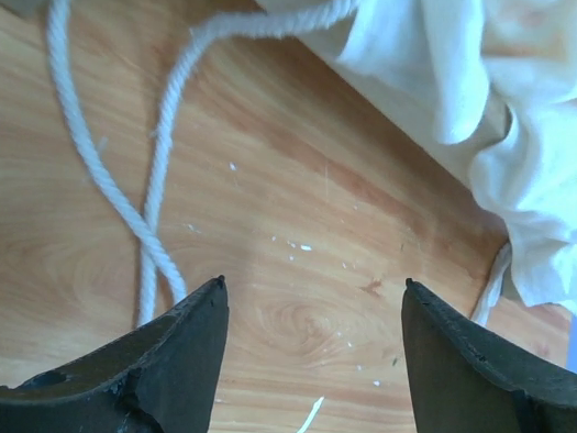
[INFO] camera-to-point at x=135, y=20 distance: 22 centimeters
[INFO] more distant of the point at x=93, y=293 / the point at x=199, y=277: the point at x=199, y=277
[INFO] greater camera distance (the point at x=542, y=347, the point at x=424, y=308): the point at x=542, y=347
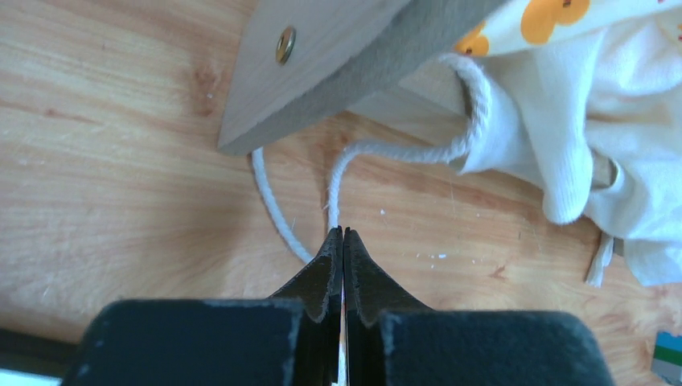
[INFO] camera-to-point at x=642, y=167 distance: 16 centimeters
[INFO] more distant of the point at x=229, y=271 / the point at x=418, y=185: the point at x=418, y=185
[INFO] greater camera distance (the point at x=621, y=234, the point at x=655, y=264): the point at x=655, y=264
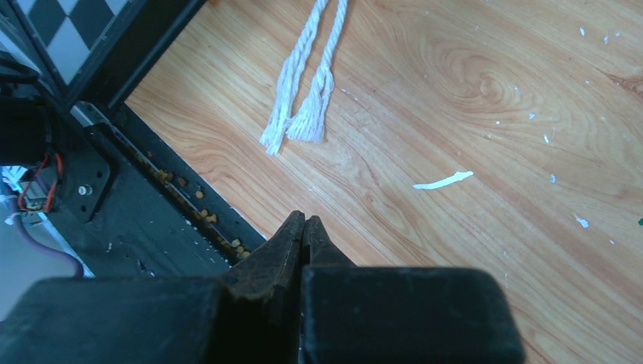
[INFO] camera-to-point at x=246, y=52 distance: 23 centimeters
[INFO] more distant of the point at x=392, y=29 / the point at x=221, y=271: the point at x=221, y=271
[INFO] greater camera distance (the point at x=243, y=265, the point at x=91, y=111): the point at x=91, y=111
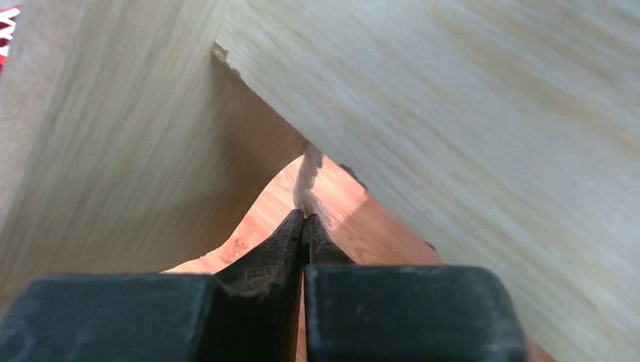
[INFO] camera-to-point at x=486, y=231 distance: 4 centimeters
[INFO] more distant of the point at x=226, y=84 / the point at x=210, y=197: the point at x=210, y=197
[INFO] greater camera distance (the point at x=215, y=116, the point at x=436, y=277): the point at x=215, y=116
